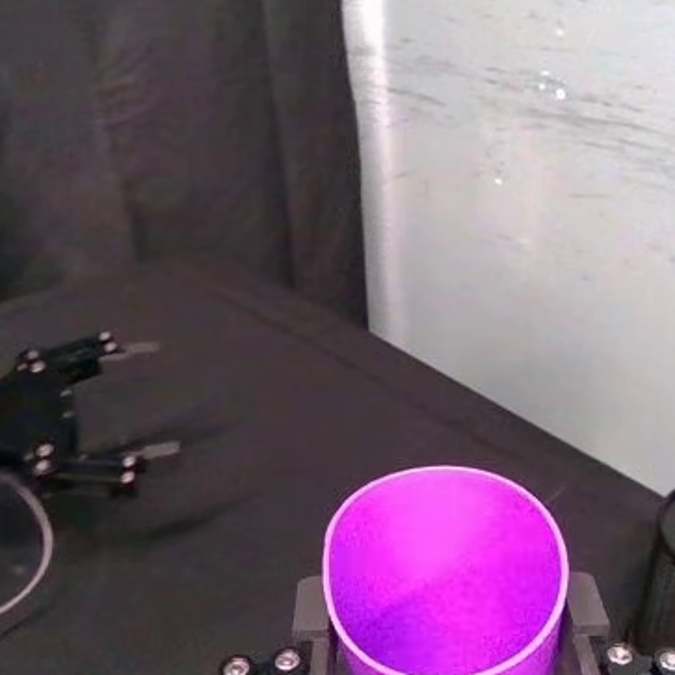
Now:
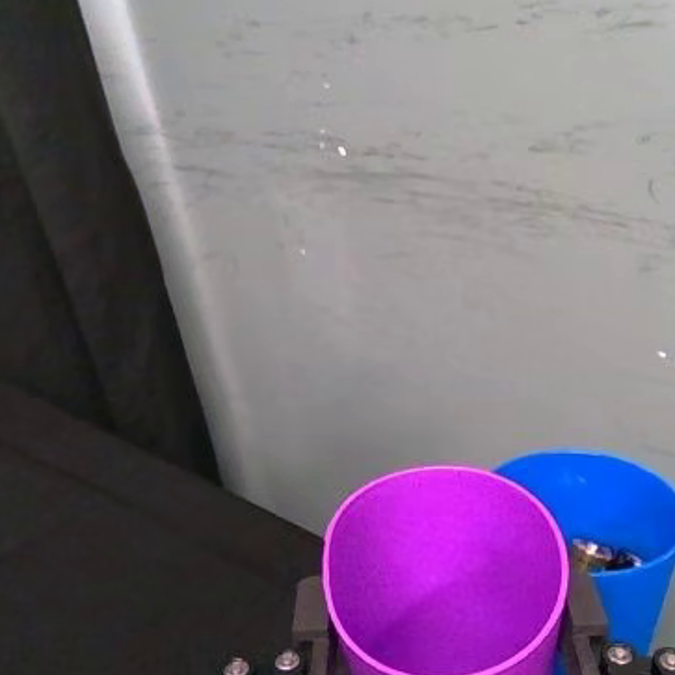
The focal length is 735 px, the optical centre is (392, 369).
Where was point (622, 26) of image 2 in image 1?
out of view
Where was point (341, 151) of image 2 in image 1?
[559, 94]
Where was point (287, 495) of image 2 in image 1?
hidden
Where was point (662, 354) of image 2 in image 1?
out of view
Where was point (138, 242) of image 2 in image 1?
[348, 152]
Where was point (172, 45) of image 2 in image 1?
out of view
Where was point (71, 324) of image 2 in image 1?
[282, 215]
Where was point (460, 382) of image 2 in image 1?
[625, 319]
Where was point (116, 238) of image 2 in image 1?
[331, 146]
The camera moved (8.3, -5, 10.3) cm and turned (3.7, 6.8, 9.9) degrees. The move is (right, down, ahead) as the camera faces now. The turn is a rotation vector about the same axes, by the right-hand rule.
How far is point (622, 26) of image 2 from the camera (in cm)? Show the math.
In image 1: out of view, so can't triangulate
Depth by eye ≈ 47.9 cm
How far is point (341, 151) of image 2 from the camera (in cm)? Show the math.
In image 1: (559, 94)
Lens distortion: small
With the camera's turn undone = (559, 94) rotated by (-3.7, -6.8, -9.9) degrees = (423, 134)
Disparity in x = 423 − 341 = 82 px
Pixels from centre = 423 − 392 = 31 px
Depth = (focal length × move right − pixels from centre × move ahead) ÷ disparity = (735 × 8.3 − 31 × 10.3) ÷ 82 = (6100.5 − 319.3) ÷ 82 = 5781.2 ÷ 82 = 70.5 cm
